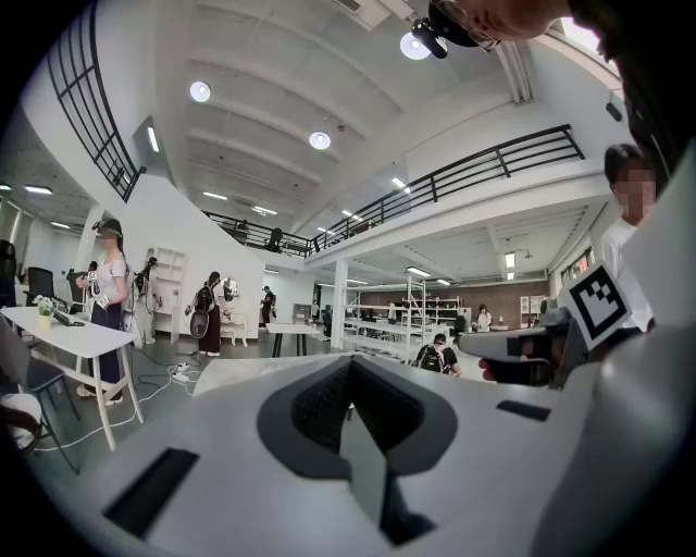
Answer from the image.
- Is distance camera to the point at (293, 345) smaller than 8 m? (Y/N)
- Y
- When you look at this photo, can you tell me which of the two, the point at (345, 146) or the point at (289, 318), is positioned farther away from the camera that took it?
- the point at (289, 318)
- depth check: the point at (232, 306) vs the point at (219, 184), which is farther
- the point at (219, 184)
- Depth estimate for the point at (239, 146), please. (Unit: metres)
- about 4.07 m
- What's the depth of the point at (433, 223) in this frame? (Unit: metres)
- about 2.46 m
